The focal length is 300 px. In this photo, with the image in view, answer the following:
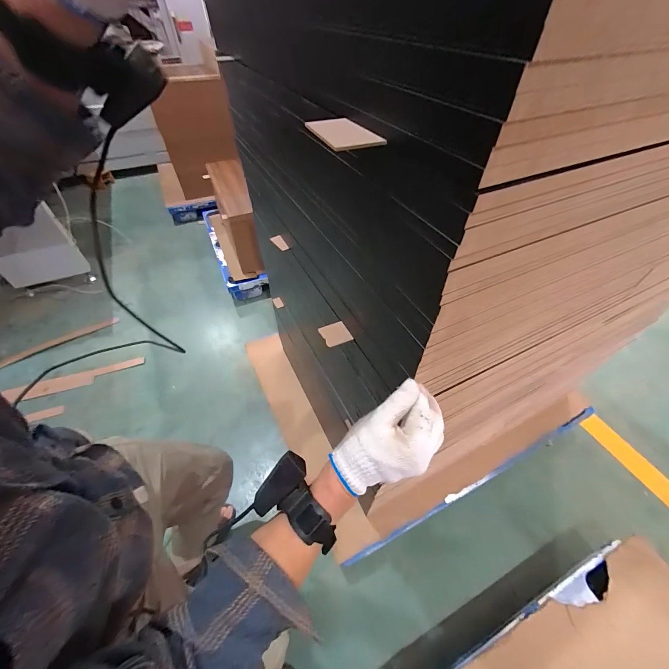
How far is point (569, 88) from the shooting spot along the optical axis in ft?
0.559

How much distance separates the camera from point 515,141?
0.181 m

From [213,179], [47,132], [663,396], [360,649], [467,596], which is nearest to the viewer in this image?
[47,132]

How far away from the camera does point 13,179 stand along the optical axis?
26.4 cm

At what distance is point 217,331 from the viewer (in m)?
1.859

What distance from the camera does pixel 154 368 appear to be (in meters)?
1.628

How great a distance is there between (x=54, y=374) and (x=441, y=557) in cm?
199.7

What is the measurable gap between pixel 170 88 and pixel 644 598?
3.171 m

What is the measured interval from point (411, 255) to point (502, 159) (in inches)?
7.92

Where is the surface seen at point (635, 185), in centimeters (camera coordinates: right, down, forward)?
(28.4, -14.1, 28.6)

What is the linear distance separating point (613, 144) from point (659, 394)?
178.3 centimetres

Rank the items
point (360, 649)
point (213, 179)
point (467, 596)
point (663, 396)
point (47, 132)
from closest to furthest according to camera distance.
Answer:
point (47, 132), point (360, 649), point (467, 596), point (663, 396), point (213, 179)

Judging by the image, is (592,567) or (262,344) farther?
(262,344)

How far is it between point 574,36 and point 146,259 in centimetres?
277.9

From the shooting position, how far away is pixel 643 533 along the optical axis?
1.069 m

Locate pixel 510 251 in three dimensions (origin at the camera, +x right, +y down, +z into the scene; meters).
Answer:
(0.155, -0.073, 0.266)

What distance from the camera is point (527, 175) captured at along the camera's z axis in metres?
0.208

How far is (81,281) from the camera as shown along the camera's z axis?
6.747 feet

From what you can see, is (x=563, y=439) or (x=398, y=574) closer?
(x=398, y=574)

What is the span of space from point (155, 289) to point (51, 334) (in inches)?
24.54

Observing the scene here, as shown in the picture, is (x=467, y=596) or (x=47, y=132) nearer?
(x=47, y=132)

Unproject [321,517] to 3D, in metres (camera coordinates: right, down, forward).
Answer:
(-0.014, 0.195, 0.322)

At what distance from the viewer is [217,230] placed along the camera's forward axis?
7.803 ft
